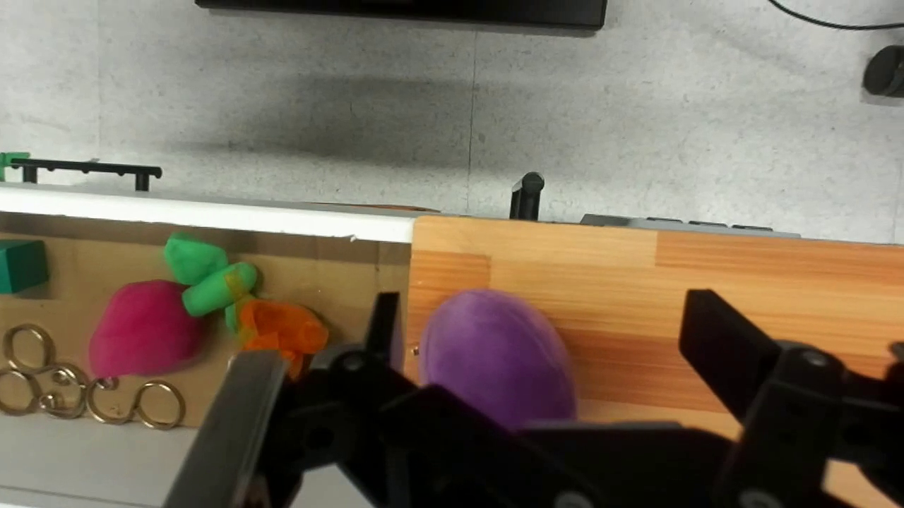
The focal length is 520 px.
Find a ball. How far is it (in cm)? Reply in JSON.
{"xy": [497, 352], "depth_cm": 18.7}
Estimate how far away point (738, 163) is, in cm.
78.6
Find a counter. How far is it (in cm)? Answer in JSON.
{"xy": [621, 295], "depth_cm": 23.0}
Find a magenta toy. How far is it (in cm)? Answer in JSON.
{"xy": [148, 329], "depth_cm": 31.1}
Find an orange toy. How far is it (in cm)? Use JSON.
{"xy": [283, 329], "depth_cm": 31.6}
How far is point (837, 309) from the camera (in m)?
0.223
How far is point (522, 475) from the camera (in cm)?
7.4
